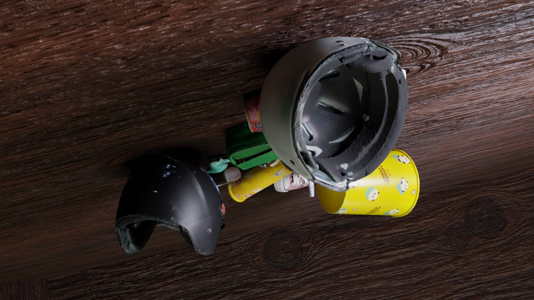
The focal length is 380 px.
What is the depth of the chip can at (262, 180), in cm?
108.8
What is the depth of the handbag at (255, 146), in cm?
83.9
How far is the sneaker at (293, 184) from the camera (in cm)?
119.8
